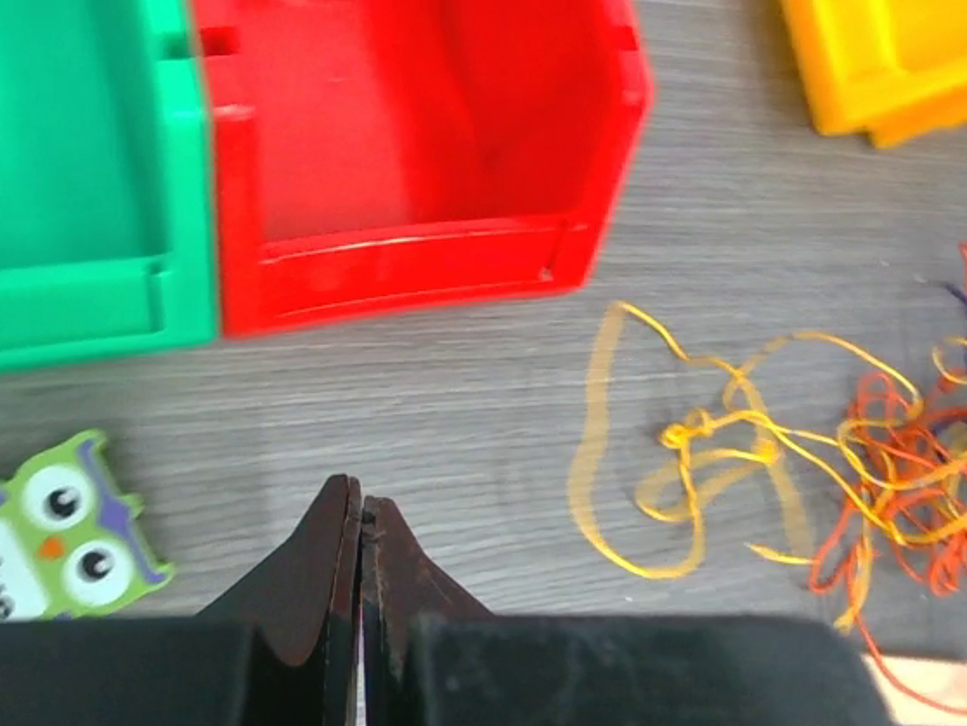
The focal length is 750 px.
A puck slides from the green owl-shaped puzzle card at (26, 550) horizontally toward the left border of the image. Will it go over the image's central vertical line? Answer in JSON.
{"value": "no"}
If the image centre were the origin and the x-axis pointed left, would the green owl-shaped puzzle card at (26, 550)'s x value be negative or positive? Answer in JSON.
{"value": "positive"}
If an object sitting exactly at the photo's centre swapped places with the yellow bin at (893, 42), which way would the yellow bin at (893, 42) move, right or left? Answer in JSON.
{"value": "left"}
